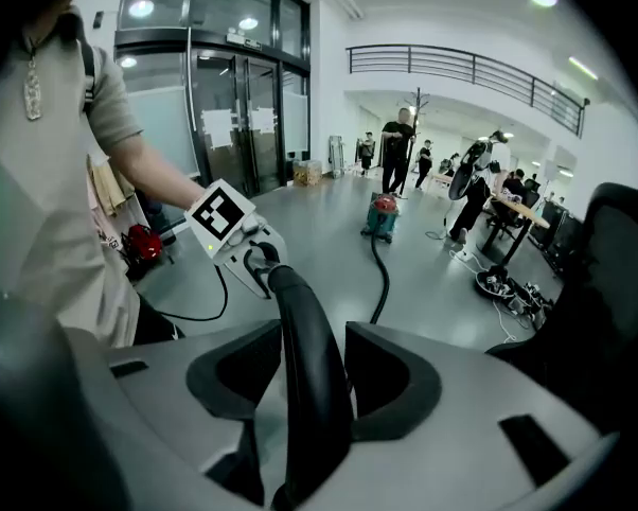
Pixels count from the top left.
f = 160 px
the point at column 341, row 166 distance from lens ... 4.28 metres
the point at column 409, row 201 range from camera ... 2.94 metres
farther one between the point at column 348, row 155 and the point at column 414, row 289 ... The point at column 348, row 155
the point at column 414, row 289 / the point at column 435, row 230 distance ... 1.35 metres
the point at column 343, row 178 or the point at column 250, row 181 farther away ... The point at column 343, row 178
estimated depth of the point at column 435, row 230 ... 2.05 metres
